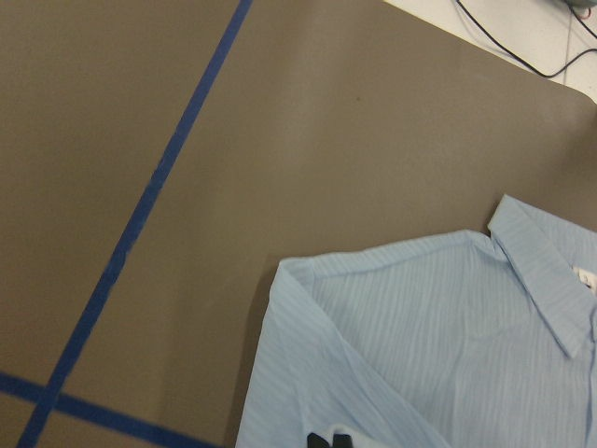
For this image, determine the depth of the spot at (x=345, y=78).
35.3 centimeters

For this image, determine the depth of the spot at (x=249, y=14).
34.7 centimeters

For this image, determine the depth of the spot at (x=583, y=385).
31.9 centimeters

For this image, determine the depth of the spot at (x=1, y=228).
25.0 centimeters

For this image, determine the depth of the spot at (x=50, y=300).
24.5 centimeters

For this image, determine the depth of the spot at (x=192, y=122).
30.4 centimeters

